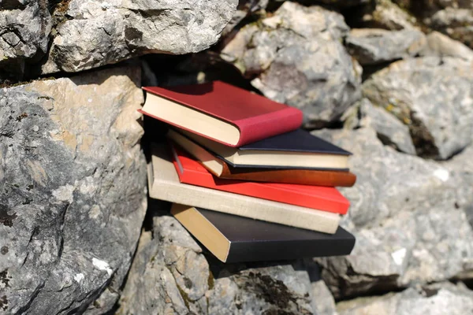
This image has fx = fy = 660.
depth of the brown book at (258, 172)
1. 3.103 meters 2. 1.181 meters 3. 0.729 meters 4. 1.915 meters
3. 0.729 meters
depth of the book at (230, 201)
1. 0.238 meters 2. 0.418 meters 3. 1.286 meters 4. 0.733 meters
4. 0.733 meters
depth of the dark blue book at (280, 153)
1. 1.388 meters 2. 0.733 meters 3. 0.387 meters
2. 0.733 meters
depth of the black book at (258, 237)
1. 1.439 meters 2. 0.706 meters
2. 0.706 meters
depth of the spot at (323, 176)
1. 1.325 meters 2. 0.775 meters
2. 0.775 meters
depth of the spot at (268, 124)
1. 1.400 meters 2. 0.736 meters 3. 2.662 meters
2. 0.736 meters
